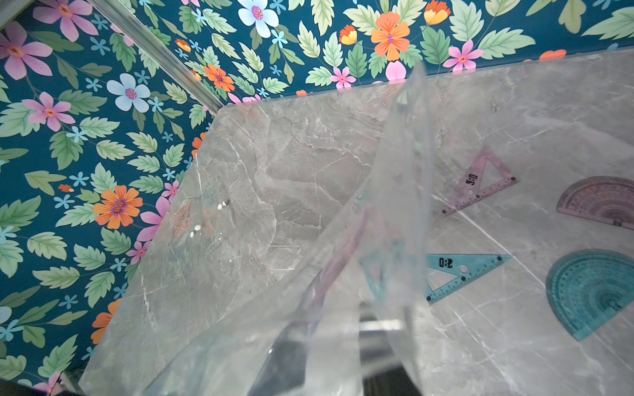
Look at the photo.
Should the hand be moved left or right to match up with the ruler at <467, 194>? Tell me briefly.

Looks like right.

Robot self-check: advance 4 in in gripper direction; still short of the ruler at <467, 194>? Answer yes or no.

Yes.

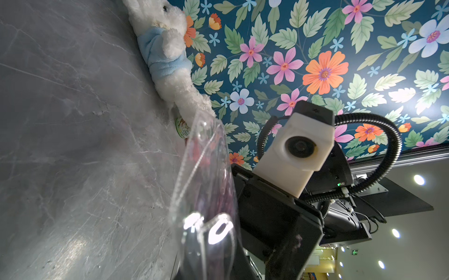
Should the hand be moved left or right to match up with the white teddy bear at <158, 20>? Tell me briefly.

Looks like left.

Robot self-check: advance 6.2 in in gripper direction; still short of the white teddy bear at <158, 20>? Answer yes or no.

Yes.

